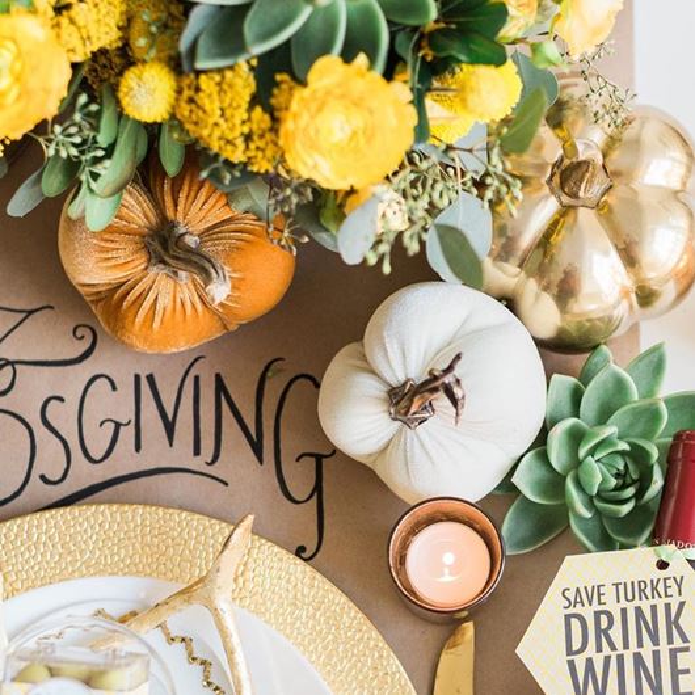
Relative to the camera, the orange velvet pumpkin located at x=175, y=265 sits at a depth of 90.2 centimetres.
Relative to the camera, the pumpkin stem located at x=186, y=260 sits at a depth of 89.6 centimetres.
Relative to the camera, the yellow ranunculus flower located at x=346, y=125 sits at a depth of 72.8 centimetres.
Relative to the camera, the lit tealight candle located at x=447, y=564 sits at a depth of 92.9 centimetres.
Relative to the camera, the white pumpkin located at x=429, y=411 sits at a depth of 88.1 centimetres.
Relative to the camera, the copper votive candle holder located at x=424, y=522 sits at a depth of 92.5 centimetres.
